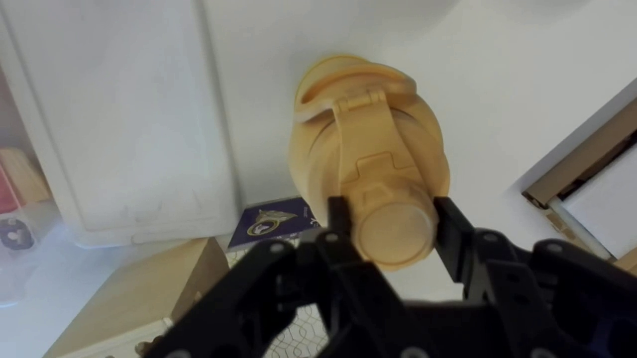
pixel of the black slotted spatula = Not in this picture.
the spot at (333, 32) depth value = 14.0 inches.
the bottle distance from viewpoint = 6.0 inches.
